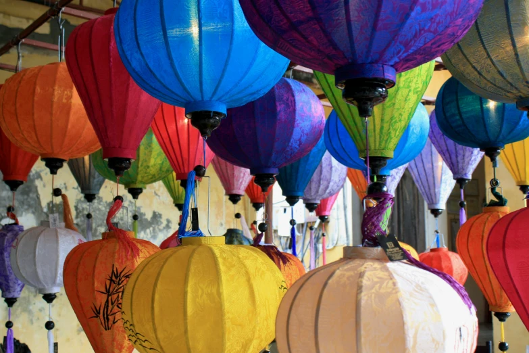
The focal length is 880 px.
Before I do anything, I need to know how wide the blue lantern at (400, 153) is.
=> Probably around 0.31 m.
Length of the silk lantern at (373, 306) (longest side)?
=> 0.36 m.
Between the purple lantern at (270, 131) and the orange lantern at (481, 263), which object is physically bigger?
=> The orange lantern is the larger one.
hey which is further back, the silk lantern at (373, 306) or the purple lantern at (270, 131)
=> That would be the purple lantern.
